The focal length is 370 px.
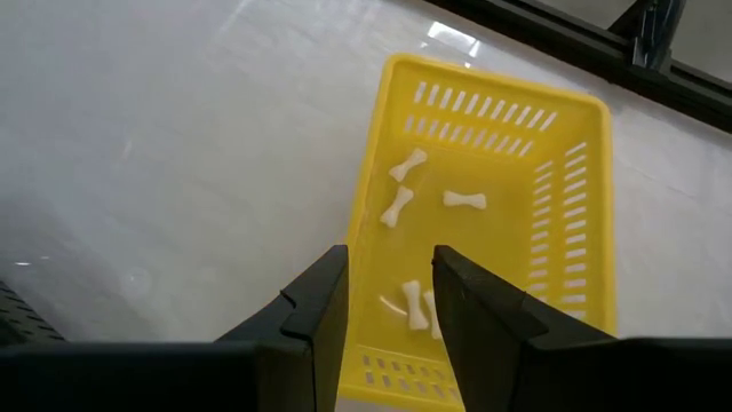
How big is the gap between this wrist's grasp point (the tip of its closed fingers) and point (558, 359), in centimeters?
6.0

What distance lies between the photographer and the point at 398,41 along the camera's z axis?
255 millimetres

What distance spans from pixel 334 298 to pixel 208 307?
0.142 metres

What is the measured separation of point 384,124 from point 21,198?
0.201 meters

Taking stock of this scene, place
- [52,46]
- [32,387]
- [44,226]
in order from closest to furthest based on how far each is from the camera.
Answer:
[32,387] < [44,226] < [52,46]

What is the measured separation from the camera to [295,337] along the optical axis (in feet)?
0.193

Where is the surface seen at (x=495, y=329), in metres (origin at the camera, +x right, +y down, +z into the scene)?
(0.025, 0.023, 0.069)

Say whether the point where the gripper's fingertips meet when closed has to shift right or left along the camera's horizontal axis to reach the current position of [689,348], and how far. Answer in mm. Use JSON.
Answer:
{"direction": "right", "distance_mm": 22}

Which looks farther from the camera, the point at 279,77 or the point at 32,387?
the point at 279,77

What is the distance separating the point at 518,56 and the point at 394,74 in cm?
13.0

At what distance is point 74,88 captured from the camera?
22.3 cm

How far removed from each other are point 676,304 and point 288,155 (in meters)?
0.241

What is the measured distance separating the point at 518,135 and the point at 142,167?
214mm

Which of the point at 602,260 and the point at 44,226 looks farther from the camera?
the point at 44,226

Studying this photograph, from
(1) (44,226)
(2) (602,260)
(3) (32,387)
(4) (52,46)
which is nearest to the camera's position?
(3) (32,387)

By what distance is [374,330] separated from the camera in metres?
0.191

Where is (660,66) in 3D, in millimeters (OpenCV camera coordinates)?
(190, -87, 236)

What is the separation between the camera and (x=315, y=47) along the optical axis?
24.8 cm

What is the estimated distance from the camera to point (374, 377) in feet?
0.490

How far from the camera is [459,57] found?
0.255 m

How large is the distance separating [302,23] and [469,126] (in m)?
0.136

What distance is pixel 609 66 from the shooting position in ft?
0.827

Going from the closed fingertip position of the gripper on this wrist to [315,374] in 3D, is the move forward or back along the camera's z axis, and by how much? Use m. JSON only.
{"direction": "back", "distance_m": 0.049}

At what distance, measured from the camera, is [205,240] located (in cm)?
20.2

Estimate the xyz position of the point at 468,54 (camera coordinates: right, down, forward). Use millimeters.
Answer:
(72, -103, 257)

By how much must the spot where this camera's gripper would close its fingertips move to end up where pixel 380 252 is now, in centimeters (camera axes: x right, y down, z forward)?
(-0.2, 0.8, 9.4)

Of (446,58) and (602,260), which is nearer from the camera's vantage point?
(602,260)
